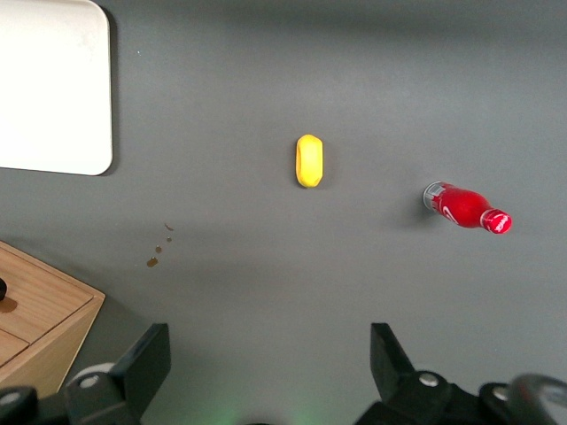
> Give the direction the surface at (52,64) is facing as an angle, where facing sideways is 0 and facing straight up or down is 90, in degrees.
Roughly 90°
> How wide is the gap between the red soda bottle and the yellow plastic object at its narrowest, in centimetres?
Roughly 18 cm
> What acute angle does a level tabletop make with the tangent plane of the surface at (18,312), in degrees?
Roughly 83°
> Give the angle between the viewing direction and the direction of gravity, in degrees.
Roughly 12°
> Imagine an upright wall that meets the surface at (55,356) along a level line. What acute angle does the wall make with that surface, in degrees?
Roughly 5°
